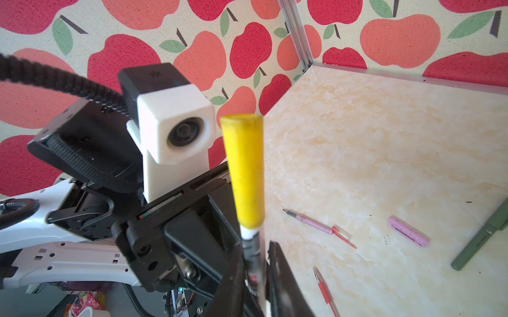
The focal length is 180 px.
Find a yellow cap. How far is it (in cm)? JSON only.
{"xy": [242, 127], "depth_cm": 5.0}
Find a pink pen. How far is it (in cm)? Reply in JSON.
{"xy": [321, 227], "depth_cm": 38.2}
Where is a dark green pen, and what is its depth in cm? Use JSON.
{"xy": [464, 258], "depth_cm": 26.0}
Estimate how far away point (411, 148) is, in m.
0.38
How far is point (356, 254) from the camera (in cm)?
33.4
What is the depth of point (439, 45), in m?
0.40
